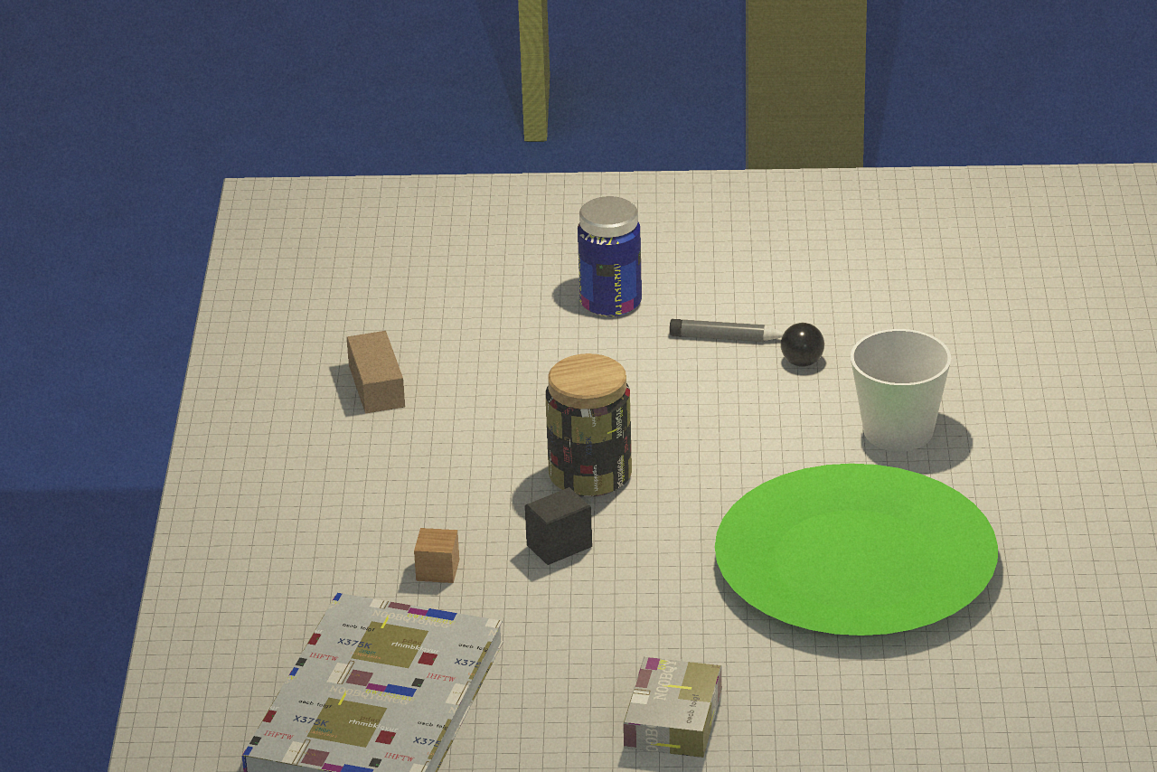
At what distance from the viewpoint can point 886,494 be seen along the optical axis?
9.961 ft

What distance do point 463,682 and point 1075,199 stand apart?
98.3 cm

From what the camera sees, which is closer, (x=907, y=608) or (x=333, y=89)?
(x=907, y=608)

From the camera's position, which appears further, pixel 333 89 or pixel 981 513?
pixel 333 89

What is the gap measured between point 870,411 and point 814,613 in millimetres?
264

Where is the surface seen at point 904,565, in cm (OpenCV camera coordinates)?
(28.5, 15.7, 296.0)

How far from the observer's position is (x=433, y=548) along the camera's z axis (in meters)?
2.952

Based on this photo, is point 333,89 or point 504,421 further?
point 333,89

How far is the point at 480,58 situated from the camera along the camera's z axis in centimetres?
500.2

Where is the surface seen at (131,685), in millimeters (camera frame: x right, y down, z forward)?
(-377, 253, 2862)

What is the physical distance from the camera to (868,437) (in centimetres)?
311.9

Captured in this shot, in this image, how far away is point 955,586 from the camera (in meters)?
2.921

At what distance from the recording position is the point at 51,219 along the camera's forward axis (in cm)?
466.4

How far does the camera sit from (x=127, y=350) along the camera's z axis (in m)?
4.392

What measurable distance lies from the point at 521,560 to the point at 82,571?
1152 millimetres

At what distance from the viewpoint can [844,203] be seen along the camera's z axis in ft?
11.365

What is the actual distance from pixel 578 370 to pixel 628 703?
350 mm

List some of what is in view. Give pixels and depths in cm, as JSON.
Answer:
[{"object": "cup", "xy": [899, 386], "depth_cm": 305.0}, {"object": "jar", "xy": [588, 425], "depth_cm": 301.1}]
